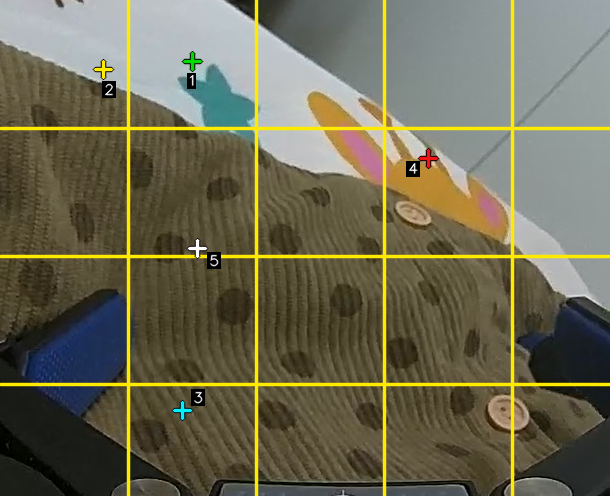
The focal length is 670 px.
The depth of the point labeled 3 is 0.14 m.
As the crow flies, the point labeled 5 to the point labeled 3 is 0.04 m.
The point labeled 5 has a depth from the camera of 0.16 m.
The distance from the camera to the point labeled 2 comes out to 0.23 m.
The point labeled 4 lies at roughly 0.41 m from the camera.
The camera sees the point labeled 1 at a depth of 0.29 m.
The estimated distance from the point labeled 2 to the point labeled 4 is 0.23 m.
